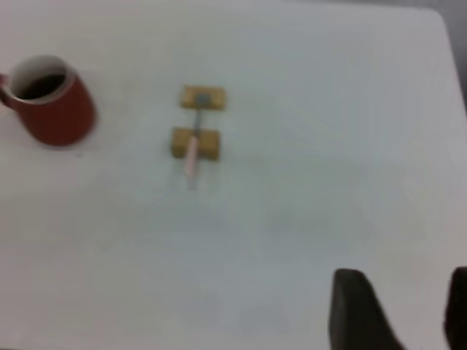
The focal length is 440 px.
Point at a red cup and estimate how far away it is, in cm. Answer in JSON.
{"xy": [59, 116], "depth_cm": 54.5}
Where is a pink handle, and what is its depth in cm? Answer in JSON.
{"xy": [192, 152], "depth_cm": 53.3}
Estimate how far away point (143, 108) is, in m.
0.623
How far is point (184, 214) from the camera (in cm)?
54.2
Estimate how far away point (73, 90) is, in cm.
54.6
